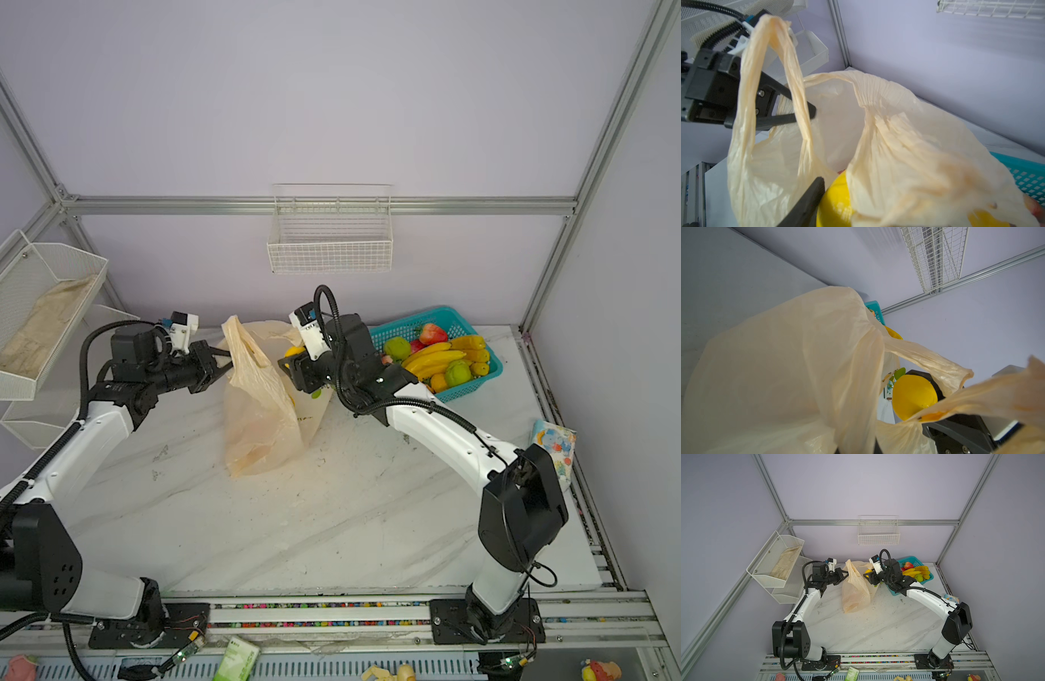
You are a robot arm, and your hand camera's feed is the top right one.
the yellow round fruit seen at (836,200) depth estimate: 7.0 cm
spatial distance the yellow round fruit seen at (836,200) to pixel (713,67): 15.7 cm
camera depth of pixel (1006,149): 33.1 cm
pixel (1006,149) ↔ pixel (913,22) distance: 40.3 cm
closest to lens, pixel (854,11) or pixel (913,22): pixel (913,22)
pixel (713,67) depth: 11.8 cm
pixel (872,38) distance from viewpoint: 50.4 cm
